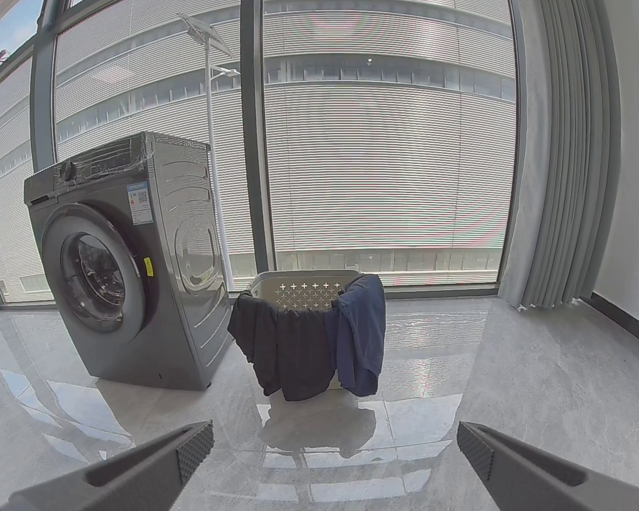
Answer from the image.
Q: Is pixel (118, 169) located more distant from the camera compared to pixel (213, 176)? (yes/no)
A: no
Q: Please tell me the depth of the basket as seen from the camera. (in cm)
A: 97.3 centimetres
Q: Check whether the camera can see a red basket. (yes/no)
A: no
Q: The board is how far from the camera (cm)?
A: not in view
